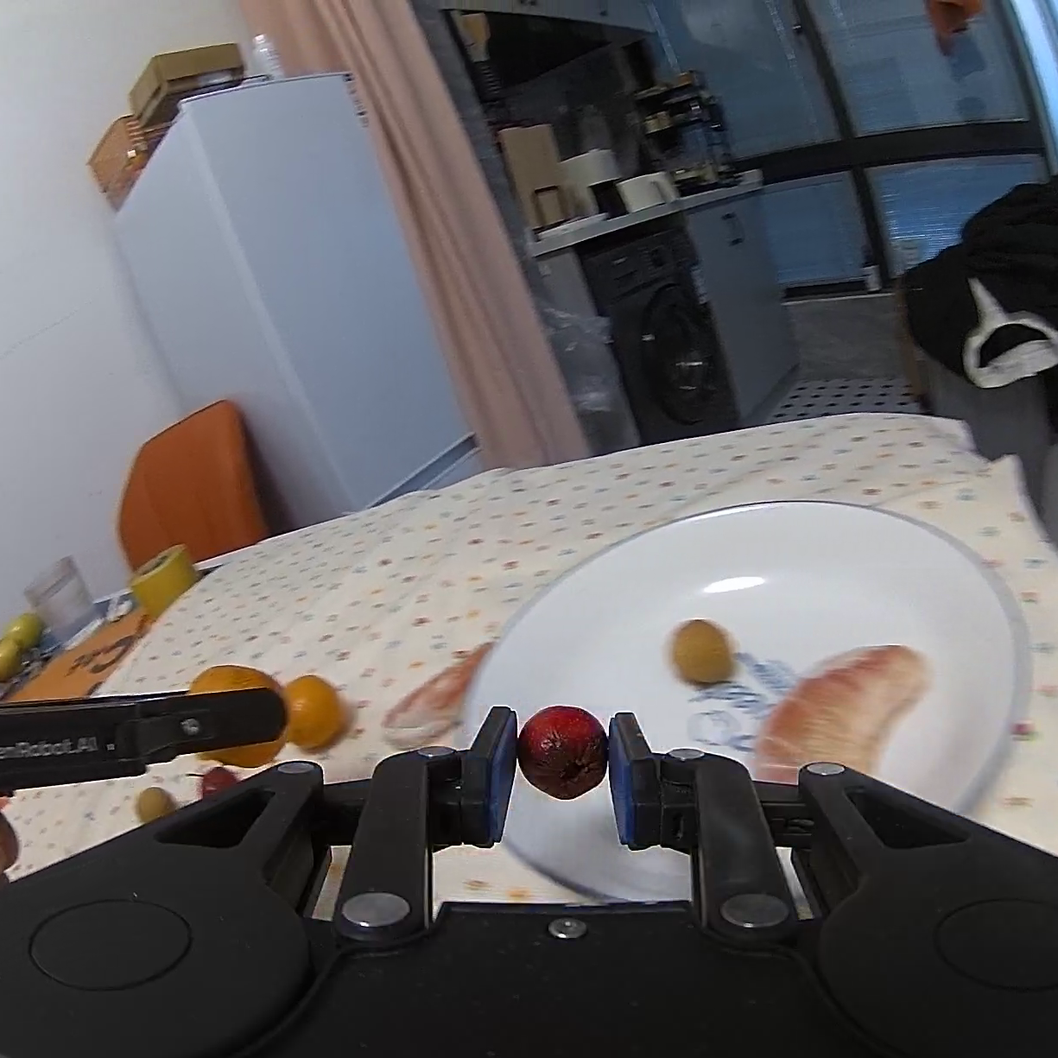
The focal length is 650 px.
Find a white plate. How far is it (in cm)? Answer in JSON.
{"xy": [805, 582], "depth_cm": 27.5}
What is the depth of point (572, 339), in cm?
148.2
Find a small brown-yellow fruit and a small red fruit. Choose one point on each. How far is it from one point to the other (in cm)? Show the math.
Small brown-yellow fruit: pixel (704, 661), depth ≈ 25.2 cm
Small red fruit: pixel (560, 742), depth ≈ 12.8 cm
Offset across the image ≈ 5.6 cm
Depth offset = 25.2 - 12.8 = 12.4 cm
Straight-line distance = sqrt(offset across the image^2 + depth offset^2) = sqrt(5.6^2 + 12.4^2) = 13.6 cm
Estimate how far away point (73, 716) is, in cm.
12.7
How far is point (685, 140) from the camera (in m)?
2.290
